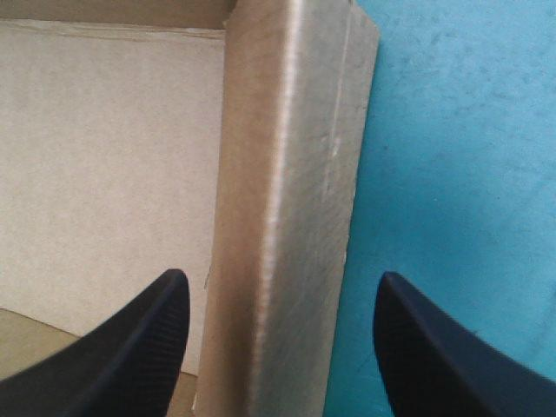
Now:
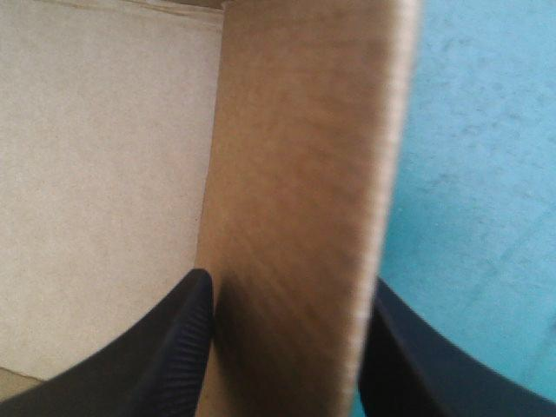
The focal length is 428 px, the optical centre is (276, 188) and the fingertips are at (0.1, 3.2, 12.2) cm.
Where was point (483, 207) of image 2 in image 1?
[477, 181]
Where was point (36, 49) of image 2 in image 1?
[107, 77]
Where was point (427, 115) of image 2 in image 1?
[421, 102]
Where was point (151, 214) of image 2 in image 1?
[194, 203]
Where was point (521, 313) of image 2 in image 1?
[524, 280]
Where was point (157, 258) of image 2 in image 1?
[199, 241]
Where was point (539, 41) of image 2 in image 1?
[520, 26]
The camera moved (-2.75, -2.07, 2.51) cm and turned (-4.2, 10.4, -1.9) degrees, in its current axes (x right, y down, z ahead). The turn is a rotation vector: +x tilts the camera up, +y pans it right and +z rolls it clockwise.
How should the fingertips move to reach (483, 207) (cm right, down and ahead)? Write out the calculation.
In image 1: (477, 181)
Lens distortion: small
With the camera's turn undone = (477, 181) rotated by (4.2, -10.4, 1.9) degrees = (390, 156)
Disparity in x = 390 - 483 = -93 px
Pixels from centre = 390 - 276 = 114 px
Depth = (focal length * move right - pixels from centre * move ahead) / disparity = (428 * (-2.75) - 114 * 2.51) / (-93) = (-1177 - 286.14) / (-93) = -1463.14 / (-93) = 15.7 cm
Right of the camera = (x - centre x) * depth / focal length = (483 - 276) * 15.7 / 428 = 7.6 cm
Down from the camera = (y - centre y) * depth / focal length = (207 - 188) * 15.7 / 428 = 0.7 cm
From the fingertips = (right, down, depth) - fingertips = (7.6, 0.7, 15.7) - (0.1, 3.2, 12.2) = (7.5, -2.5, 3.5) cm
Between the fingers? no
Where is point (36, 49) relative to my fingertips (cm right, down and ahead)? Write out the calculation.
In image 1: (107, 77)
Lens distortion: small
With the camera's turn undone = (107, 77) rotated by (4.2, -10.4, 1.9) degrees = (8, 22)
Disparity in x = 8 - 36 = -28 px
Pixels from centre = 8 - 276 = -268 px
Depth = (focal length * move right - pixels from centre * move ahead) / disparity = (428 * (-2.75) - (-268) * 2.51) / (-28) = (-1177 - (-672.68)) / (-28) = -504.32 / (-28) = 18.0 cm
Right of the camera = (x - centre x) * depth / focal length = (36 - 276) * 18.0 / 428 = -10.1 cm
Down from the camera = (y - centre y) * depth / focal length = (49 - 188) * 18.0 / 428 = -5.8 cm
From the fingertips = (right, down, depth) - fingertips = (-10.1, -5.8, 18.0) - (0.1, 3.2, 12.2) = (-10.2, -9.0, 5.8) cm
Between the fingers? no
